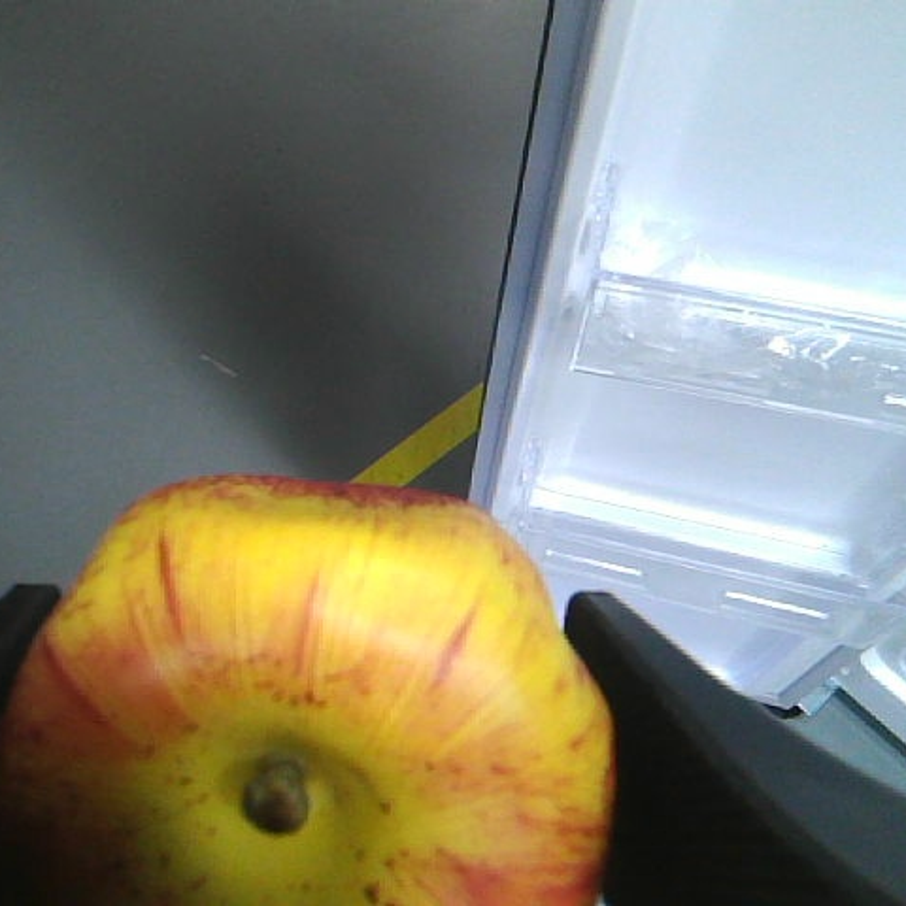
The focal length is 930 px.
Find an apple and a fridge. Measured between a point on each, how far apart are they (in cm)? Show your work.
Apple: pixel (301, 689), depth ≈ 9.0 cm
Fridge: pixel (699, 453), depth ≈ 68.5 cm
Gap in the image plane ≈ 27.6 cm
Depth gap = 68.5 − 9.0 = 59.5 cm
Straight-line distance = √(gap in the image plane² + depth gap²) = √(27.6² + 59.5²) = 65.6 cm
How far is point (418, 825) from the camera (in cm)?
9.0
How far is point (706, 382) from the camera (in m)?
0.499
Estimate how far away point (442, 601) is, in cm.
9.5
